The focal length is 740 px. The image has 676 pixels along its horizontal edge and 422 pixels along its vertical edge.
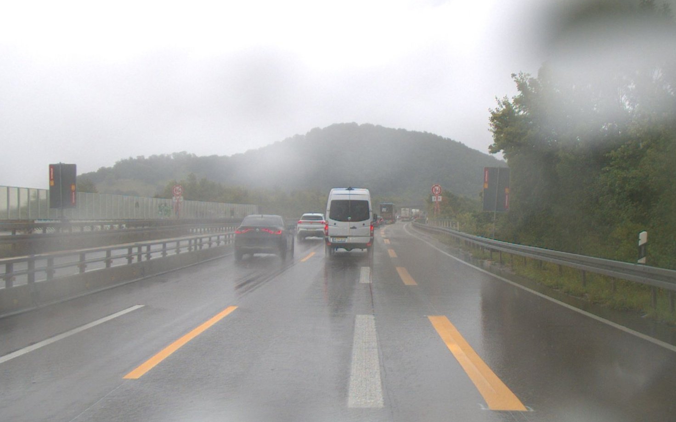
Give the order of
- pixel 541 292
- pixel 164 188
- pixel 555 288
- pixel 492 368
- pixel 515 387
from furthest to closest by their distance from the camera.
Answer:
pixel 164 188 → pixel 555 288 → pixel 541 292 → pixel 492 368 → pixel 515 387

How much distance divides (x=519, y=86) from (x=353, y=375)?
2891 cm

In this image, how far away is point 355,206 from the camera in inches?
1132

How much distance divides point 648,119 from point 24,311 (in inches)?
821

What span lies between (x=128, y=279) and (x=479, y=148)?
4011 cm

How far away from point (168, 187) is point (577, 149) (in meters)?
31.3

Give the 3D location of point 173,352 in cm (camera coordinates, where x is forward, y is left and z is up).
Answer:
(893, 195, -160)

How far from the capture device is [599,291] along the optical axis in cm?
1430

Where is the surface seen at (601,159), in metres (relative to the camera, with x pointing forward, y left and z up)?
(30.90, -11.15, 2.08)

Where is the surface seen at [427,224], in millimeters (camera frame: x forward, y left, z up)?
(53893, -6545, -989)

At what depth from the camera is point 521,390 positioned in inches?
270

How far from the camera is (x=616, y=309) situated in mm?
13401

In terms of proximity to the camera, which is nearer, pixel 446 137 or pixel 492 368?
pixel 492 368

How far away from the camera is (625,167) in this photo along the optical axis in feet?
82.1

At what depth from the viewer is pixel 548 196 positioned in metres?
35.6

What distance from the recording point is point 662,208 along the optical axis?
22.4 meters

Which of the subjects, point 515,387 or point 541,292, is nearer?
point 515,387

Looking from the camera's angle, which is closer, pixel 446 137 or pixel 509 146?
pixel 509 146

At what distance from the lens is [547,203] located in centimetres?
3504

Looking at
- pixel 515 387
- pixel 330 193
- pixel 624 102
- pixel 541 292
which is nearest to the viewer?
pixel 515 387

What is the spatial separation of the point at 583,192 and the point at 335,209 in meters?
10.2

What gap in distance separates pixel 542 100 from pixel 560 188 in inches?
176

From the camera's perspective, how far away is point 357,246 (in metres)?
28.8
